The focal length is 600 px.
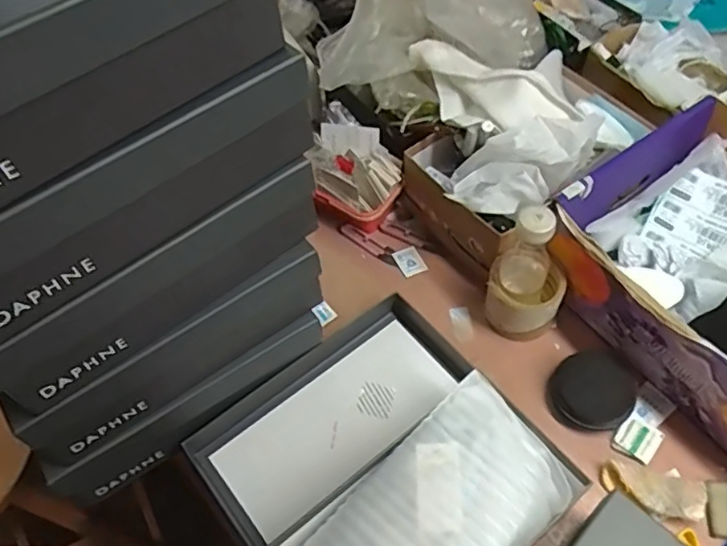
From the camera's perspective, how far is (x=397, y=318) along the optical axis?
30.46 inches

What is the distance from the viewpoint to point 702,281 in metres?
0.691

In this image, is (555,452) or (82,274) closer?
(82,274)

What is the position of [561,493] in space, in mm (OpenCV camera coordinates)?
(190, 211, 559)

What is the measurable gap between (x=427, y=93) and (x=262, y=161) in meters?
0.383

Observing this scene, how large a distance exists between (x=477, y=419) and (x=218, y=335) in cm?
26.9

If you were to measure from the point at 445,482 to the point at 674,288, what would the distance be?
0.379 m

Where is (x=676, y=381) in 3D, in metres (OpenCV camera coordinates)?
(0.352, 0.122, 0.647)

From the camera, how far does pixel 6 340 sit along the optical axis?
0.448 meters

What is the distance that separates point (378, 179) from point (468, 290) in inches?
7.47

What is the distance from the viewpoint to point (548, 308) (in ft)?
2.254

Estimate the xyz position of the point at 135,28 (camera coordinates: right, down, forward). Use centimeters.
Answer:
(-13.3, -14.4, 37.5)

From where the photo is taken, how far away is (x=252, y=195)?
53.0cm

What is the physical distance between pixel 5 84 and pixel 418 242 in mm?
570

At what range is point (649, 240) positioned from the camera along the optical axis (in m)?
0.758

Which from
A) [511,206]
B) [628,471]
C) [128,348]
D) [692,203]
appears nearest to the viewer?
[128,348]

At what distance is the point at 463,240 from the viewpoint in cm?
78.9

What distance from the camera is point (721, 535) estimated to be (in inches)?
23.39

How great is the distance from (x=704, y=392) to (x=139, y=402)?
575mm

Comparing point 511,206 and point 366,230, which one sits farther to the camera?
point 366,230

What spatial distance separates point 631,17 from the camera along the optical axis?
0.963 meters

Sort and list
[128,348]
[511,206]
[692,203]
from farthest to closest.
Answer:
[692,203] → [511,206] → [128,348]

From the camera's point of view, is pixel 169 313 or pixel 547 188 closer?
pixel 169 313
